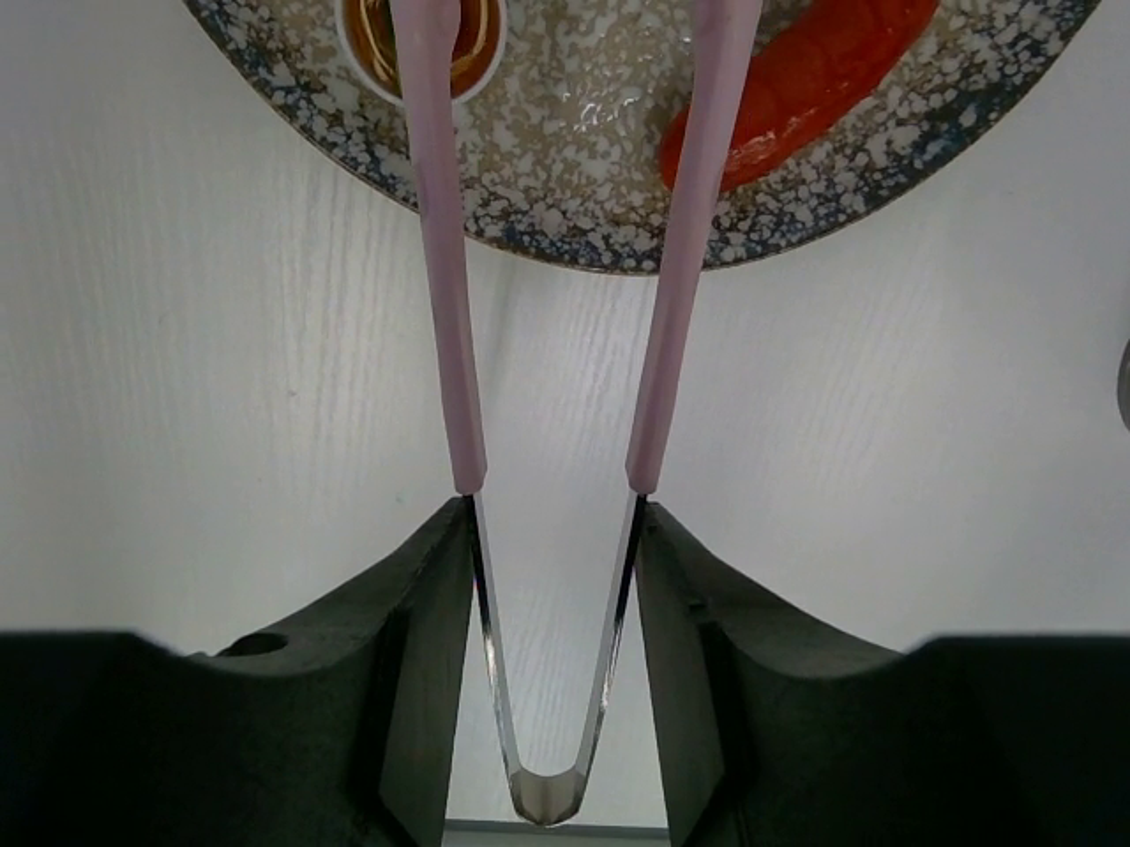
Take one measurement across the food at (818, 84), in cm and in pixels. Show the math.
Real span: about 2.8 cm
Opposite edges: (775, 37), (845, 112)
Apparent span = sqrt((845 - 775)^2 + (112 - 37)^2) = 103 px
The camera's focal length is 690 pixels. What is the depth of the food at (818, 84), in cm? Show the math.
Depth = focal length * real span / apparent span = 690 * 2.8 / 103 = 18.8 cm
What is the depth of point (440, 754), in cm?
10.8
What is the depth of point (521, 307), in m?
0.236
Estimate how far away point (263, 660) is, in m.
0.066
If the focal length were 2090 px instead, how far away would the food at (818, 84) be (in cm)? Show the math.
Depth = focal length * real span / apparent span = 2090 * 2.8 / 103 = 56.8 cm
